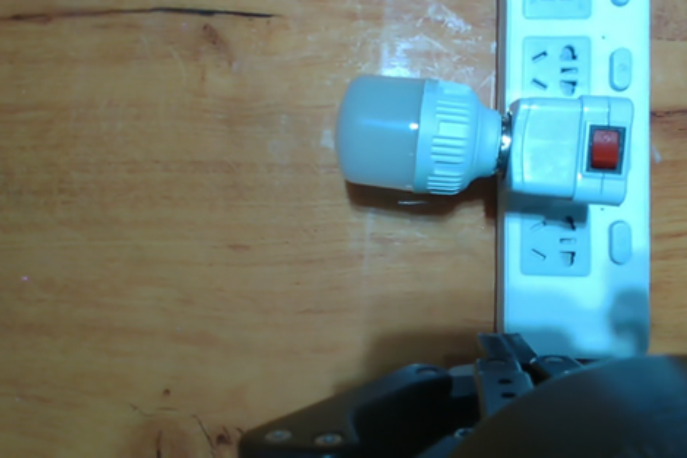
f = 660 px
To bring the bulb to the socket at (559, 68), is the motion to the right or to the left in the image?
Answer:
Right.
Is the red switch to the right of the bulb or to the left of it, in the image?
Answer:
Right.
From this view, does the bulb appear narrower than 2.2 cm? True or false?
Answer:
False.
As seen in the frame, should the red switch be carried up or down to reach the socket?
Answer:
Up.
